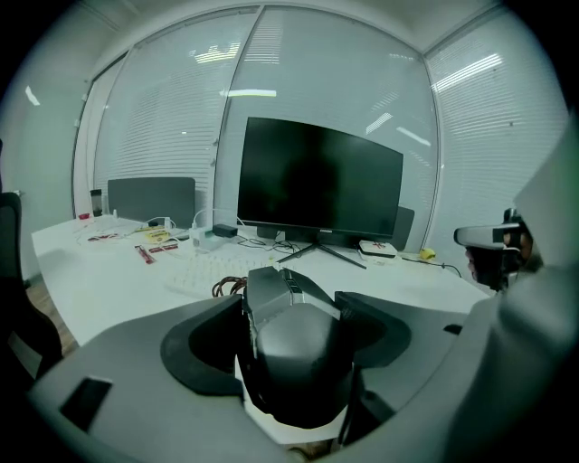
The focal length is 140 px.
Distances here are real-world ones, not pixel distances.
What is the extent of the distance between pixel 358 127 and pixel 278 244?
0.67 m

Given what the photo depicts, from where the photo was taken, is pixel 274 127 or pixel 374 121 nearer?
pixel 274 127

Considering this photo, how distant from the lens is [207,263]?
11.91 inches

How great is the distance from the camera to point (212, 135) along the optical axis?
0.50 m

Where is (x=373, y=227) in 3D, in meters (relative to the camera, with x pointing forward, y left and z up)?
(0.480, -0.328, 0.007)

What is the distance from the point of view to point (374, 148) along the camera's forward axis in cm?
41.4

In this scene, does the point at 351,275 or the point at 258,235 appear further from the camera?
the point at 258,235

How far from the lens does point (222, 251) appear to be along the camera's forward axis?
1.414 ft

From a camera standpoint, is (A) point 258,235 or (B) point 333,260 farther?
(A) point 258,235

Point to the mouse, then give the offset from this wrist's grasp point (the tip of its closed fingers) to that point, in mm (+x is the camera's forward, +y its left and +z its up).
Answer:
(294, 348), offset (-52, 5, -9)

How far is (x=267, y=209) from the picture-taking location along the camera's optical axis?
434 mm

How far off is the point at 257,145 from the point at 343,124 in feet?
1.43

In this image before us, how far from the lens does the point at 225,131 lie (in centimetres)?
50.9

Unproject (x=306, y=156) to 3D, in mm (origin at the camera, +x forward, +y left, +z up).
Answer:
(406, -56, 232)

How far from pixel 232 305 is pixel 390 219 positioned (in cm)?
61.1

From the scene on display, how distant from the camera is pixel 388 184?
0.45 m

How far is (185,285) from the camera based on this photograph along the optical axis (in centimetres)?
23.4

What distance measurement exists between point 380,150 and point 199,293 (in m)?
0.70
